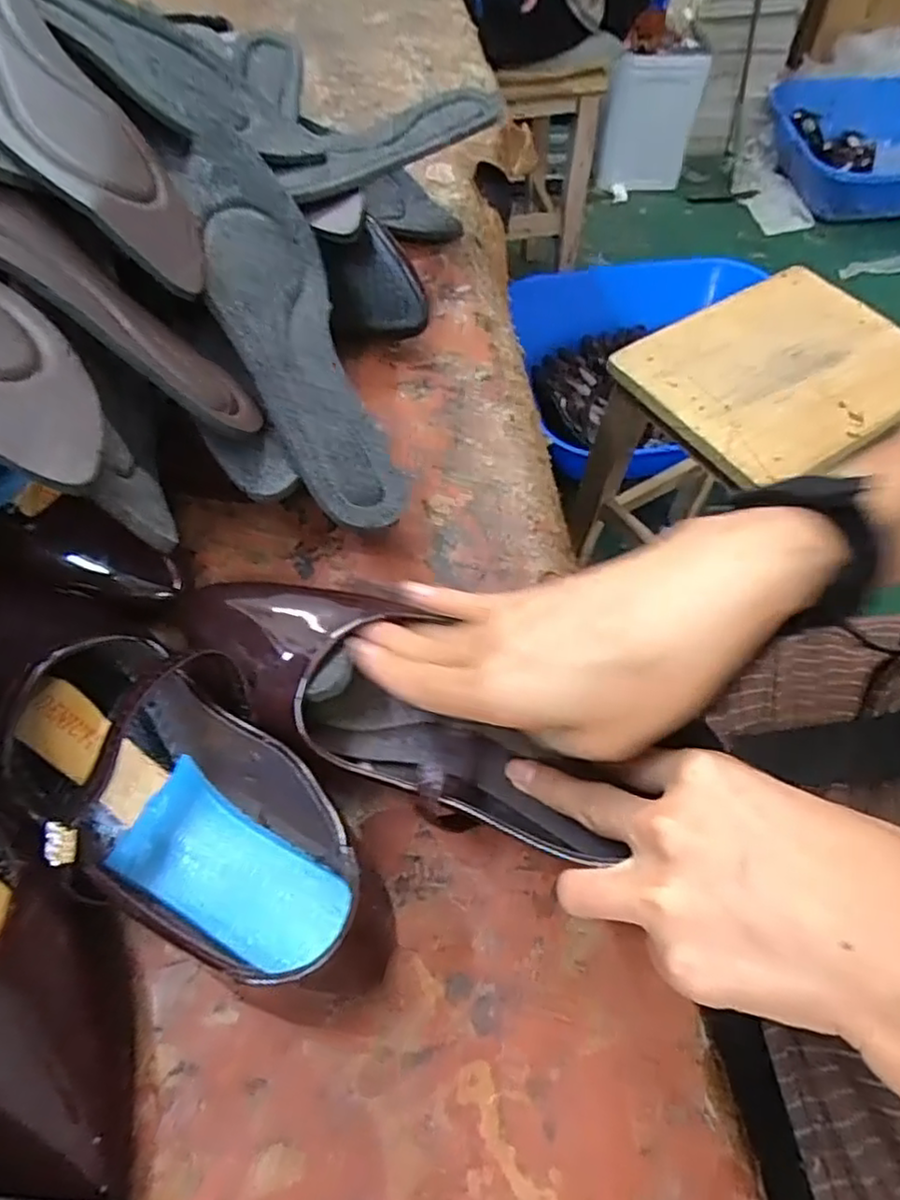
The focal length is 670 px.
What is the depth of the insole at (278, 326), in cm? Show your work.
Endpoints: (207, 128), (357, 529)
True size ≈ 23.7 cm
Size in the image = √((357 - 207)² + (529 - 128)²) = 428 px
Depth = focal length · true size / size in the image = 670 · 23.7 / 428 = 37.1 cm
